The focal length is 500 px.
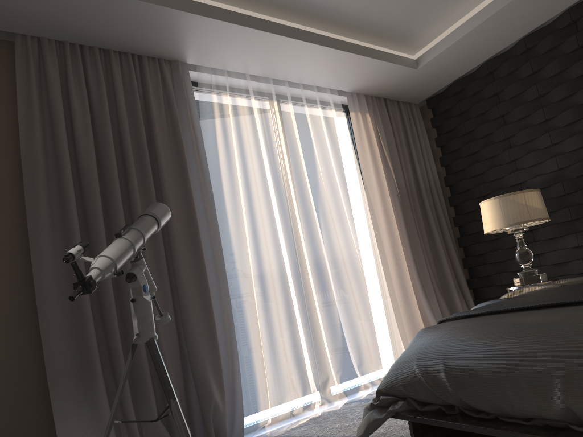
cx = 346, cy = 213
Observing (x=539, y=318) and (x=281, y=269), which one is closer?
(x=539, y=318)

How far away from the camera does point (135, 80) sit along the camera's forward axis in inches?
122

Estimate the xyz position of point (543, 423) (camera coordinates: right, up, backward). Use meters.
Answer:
(0.60, -0.64, -1.53)

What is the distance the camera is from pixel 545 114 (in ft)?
12.7

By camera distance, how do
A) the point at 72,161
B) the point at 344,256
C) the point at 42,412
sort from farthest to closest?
the point at 344,256
the point at 72,161
the point at 42,412

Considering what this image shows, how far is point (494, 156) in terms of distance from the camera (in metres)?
4.34

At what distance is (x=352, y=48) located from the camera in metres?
3.74

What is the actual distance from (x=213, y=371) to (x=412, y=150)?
2811 mm

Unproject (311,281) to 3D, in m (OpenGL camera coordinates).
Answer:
(-0.25, -0.50, -3.63)

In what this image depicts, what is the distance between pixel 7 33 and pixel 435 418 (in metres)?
3.00

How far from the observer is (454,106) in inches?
184

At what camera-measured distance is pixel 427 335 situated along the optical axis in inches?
83.2

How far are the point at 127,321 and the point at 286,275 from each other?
112 centimetres

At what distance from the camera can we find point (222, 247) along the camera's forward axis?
3.28 m

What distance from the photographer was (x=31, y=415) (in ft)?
8.06

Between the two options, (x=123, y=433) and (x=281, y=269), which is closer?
(x=123, y=433)

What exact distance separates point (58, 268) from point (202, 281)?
0.75 m

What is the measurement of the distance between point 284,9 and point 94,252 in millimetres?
1932

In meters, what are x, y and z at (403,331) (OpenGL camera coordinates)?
(0.47, -0.98, -4.16)

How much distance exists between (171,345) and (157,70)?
1742 millimetres

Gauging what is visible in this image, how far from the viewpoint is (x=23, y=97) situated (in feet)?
8.88

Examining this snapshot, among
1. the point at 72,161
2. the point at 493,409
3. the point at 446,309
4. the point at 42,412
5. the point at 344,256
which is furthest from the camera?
the point at 446,309

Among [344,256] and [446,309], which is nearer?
[344,256]
